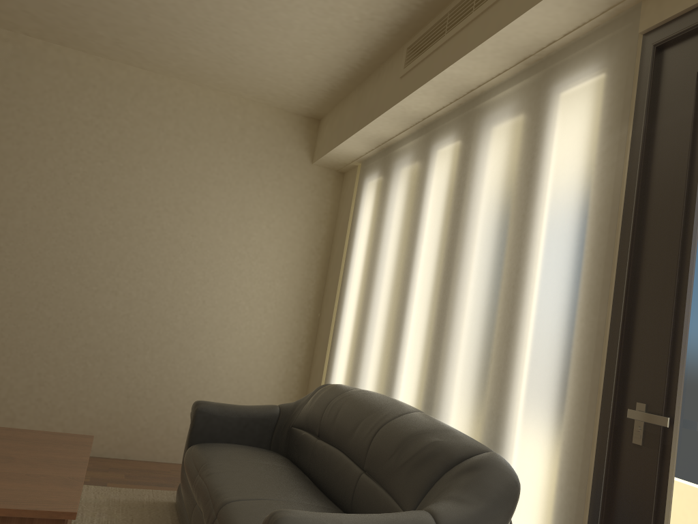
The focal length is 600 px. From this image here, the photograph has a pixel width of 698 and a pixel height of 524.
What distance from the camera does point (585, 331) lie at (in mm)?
2180

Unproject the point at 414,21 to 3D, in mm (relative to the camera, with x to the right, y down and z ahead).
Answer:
(372, -1359, 3418)

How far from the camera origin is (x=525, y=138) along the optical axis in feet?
9.11

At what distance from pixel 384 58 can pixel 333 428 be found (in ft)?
7.69

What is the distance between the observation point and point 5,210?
441cm

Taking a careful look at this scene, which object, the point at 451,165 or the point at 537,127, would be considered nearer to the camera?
the point at 537,127

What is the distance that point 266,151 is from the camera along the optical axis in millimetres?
5111

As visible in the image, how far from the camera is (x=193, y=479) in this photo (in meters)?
3.11

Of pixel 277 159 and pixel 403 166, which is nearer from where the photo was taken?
pixel 403 166

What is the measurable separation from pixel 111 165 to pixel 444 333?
3.02 m

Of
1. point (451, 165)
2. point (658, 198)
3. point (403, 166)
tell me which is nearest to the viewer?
point (658, 198)

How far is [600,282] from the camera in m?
2.16

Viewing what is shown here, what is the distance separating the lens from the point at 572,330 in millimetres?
2240

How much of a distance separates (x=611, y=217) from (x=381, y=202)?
2.27 meters

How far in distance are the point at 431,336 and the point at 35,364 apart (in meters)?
3.01

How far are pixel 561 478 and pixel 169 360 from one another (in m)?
3.39

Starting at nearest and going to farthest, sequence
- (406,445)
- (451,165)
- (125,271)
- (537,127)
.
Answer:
(406,445), (537,127), (451,165), (125,271)

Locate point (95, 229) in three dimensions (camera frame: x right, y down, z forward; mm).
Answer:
(-1939, -247, 4615)

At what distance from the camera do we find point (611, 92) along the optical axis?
2300mm

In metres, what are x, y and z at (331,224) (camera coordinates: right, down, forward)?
(-0.15, -0.33, 5.28)

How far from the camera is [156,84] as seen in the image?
4832 millimetres

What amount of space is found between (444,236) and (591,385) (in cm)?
138

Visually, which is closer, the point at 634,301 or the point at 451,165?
the point at 634,301
